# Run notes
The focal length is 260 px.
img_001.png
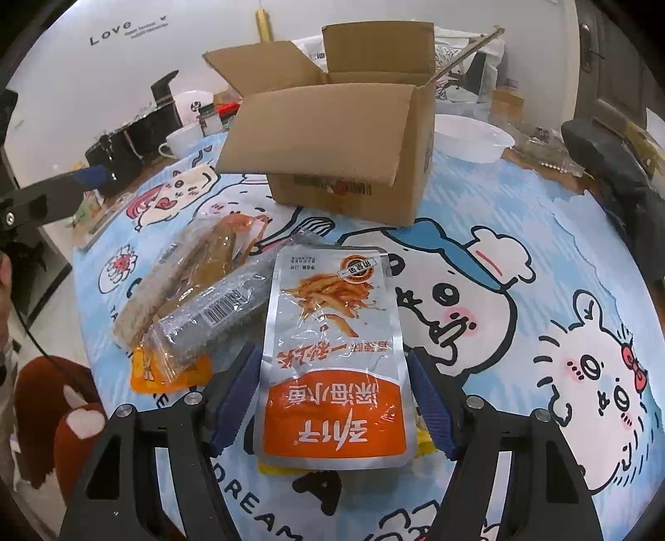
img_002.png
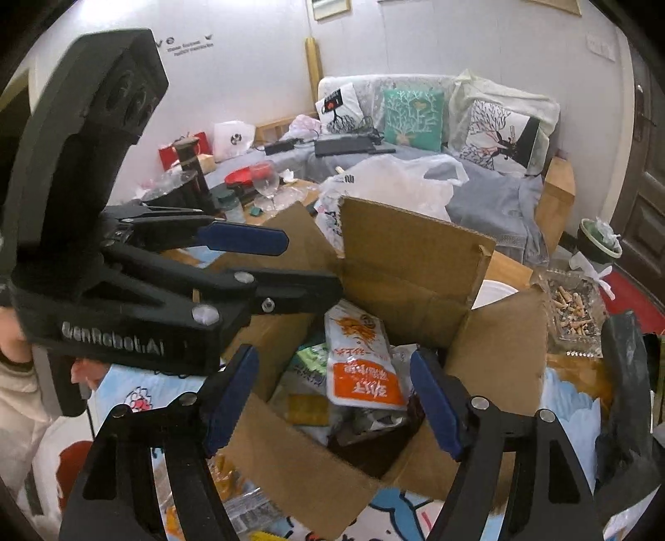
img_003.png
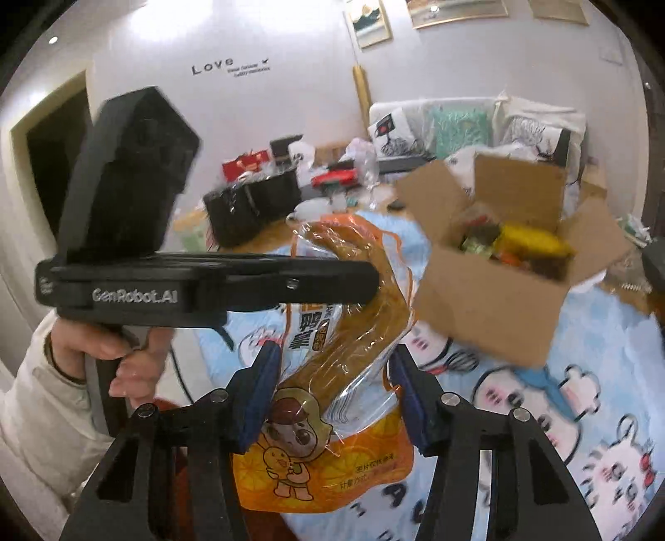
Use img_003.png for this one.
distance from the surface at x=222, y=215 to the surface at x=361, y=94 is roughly 2170 millimeters
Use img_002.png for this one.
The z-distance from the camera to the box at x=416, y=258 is 200 millimeters.
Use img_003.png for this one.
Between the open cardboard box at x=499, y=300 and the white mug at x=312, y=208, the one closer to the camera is the open cardboard box.
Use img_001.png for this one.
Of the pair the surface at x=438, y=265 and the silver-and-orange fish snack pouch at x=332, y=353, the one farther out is the surface at x=438, y=265.
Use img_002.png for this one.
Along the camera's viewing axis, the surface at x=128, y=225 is 101 millimeters out.
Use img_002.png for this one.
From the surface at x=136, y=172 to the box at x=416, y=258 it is 1881 millimeters.
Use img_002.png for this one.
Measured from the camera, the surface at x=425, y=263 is 197 millimeters away.
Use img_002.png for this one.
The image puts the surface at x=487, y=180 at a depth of 920 millimeters.
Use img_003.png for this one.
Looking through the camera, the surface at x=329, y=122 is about 1920 millimeters away.
